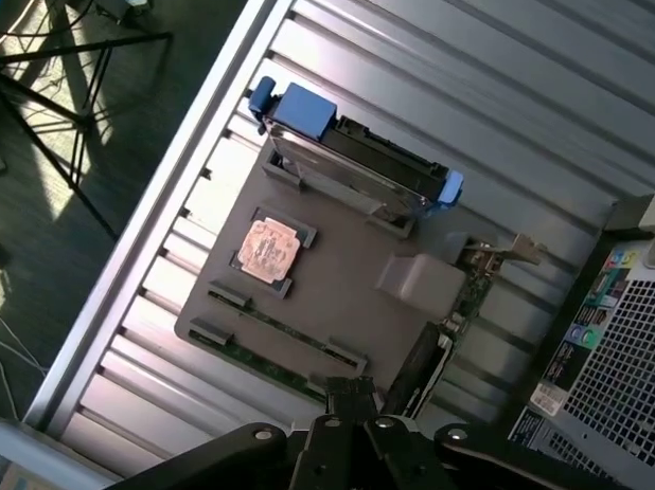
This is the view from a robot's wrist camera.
What is the depth value of the point at <302, 334>, in feet? Roughly is fine. Leave out the unit. 1
Distance of the point at <74, 238> from the lens, in feet? Roughly is fine. Leave out the unit. 4
Find the depth of the point at <85, 35>. Use feet. Roughly is fine. Leave out the unit. 4
What distance separates the point at <88, 83> from the camera, in feet? Roughly is fine. Leave out the unit. 4
Let me know how far beyond the point at <554, 241> the point at <40, 12> sits along the viewing direction. Use feet. Roughly is fine. Leave out the unit. 3
What is the Euclidean distance between the point at <554, 241> and the point at <40, 12>, in feet? Roughly is fine. Leave out the unit. 5
